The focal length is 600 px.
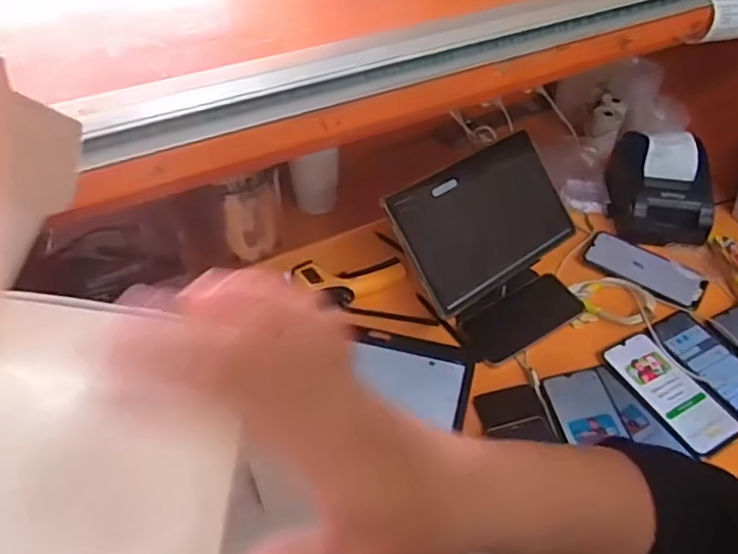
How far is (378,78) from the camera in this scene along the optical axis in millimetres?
479

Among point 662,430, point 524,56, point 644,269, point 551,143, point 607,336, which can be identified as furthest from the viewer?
point 551,143

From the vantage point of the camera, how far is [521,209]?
809 mm

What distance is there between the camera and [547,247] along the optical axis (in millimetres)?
799

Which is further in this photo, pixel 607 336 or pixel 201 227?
pixel 201 227

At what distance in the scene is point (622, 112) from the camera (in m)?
1.03

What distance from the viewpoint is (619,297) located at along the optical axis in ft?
2.60

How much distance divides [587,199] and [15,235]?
855 mm

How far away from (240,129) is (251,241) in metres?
0.46

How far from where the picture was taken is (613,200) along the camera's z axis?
95.9 centimetres

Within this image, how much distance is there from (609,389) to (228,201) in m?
0.56

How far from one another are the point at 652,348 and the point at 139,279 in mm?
651

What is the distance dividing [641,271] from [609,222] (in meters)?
0.12

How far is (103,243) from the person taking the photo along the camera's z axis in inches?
32.75

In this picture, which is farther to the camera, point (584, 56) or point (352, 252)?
point (352, 252)

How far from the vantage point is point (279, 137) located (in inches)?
17.46

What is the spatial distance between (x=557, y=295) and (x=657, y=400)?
186mm

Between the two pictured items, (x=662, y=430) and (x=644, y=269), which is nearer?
(x=662, y=430)

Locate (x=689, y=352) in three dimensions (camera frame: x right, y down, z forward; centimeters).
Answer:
(41.2, 9.7, 75.4)

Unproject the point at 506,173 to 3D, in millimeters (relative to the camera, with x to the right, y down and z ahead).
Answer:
(188, -141, 815)

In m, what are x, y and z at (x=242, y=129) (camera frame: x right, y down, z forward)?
(-0.090, -0.105, 0.429)

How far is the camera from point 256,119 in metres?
0.44

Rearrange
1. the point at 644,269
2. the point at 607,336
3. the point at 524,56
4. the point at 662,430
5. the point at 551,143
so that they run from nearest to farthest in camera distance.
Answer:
the point at 524,56
the point at 662,430
the point at 607,336
the point at 644,269
the point at 551,143
